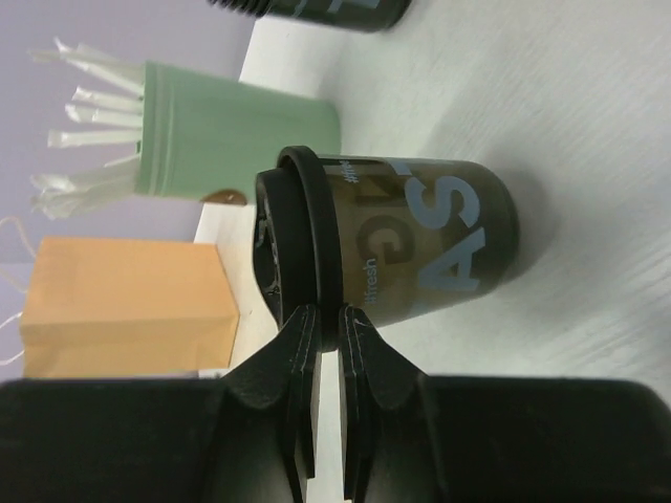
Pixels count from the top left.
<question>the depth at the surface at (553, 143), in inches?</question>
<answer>The depth is 7.1in.</answer>
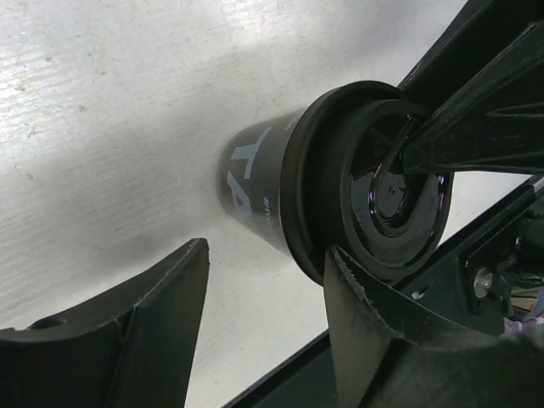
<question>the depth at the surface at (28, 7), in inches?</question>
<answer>The depth is 7.0in.</answer>
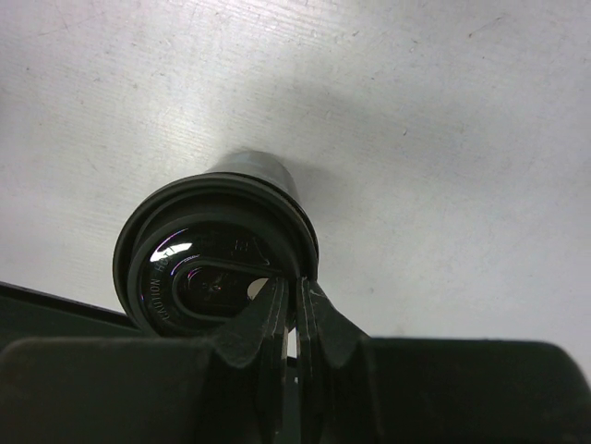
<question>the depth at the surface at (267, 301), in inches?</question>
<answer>The depth is 4.3in.</answer>
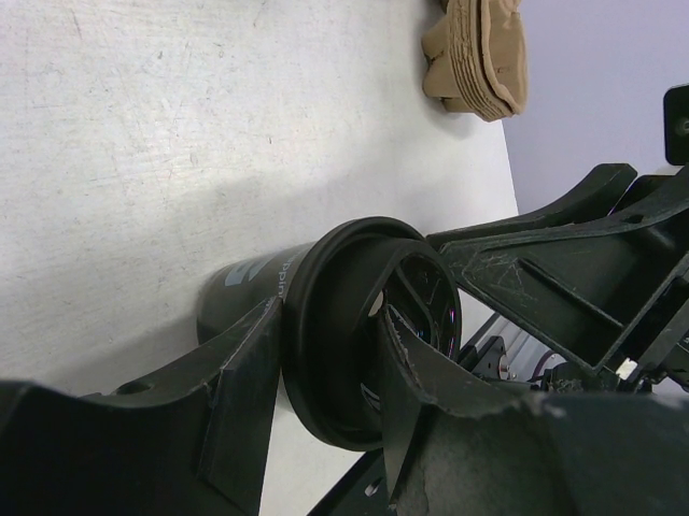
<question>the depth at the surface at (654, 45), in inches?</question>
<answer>The depth is 19.0in.</answer>
